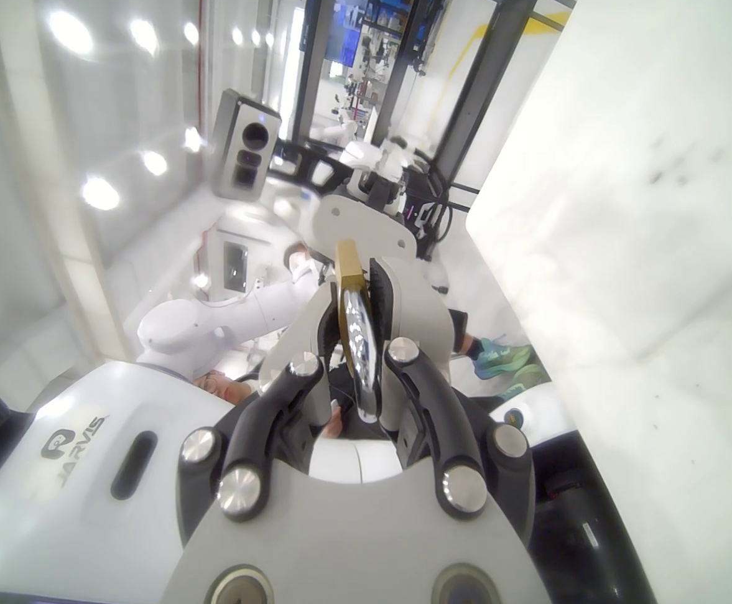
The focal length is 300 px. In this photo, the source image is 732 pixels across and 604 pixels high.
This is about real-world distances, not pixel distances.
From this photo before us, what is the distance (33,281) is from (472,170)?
405.4 centimetres

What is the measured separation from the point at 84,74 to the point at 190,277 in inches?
115.70

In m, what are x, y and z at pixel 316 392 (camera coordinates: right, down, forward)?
(-0.014, 0.024, 0.081)

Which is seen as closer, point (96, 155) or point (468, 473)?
point (468, 473)

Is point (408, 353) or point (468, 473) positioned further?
point (408, 353)

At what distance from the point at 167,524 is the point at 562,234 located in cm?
51.6

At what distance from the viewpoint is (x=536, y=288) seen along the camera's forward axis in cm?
36.5

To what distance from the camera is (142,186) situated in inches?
137.82

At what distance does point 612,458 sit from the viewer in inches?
9.40

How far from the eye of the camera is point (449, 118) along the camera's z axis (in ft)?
4.798

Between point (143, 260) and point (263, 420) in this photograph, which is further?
point (143, 260)

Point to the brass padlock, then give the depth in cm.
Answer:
(347,268), 12.1 cm

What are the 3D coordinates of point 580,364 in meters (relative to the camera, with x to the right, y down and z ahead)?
(0.205, 0.060, 0.287)

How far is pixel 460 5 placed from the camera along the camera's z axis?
9.885ft

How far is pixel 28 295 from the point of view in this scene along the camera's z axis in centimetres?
268.6

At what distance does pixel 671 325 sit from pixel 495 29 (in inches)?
55.74

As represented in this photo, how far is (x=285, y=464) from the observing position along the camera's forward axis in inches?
2.58

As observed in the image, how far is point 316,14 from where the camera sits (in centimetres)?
98.8
